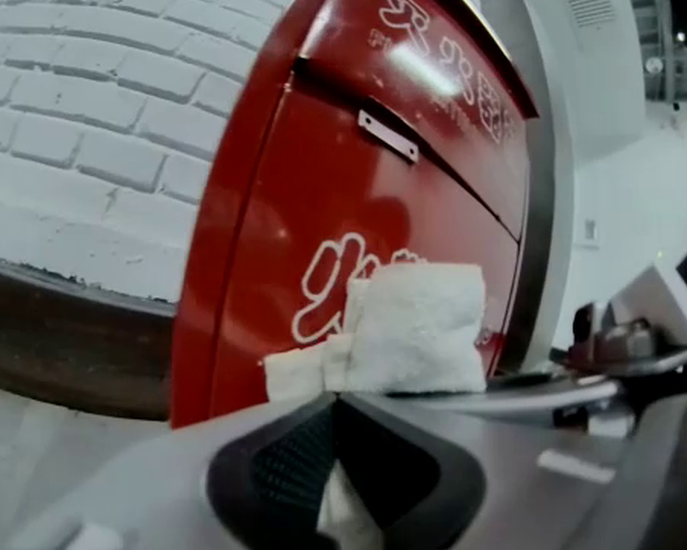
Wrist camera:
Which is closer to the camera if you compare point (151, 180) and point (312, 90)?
point (312, 90)
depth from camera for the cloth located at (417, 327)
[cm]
9.7
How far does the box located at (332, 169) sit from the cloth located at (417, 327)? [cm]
8.2
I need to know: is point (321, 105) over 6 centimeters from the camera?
yes
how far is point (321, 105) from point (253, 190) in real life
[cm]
5.5
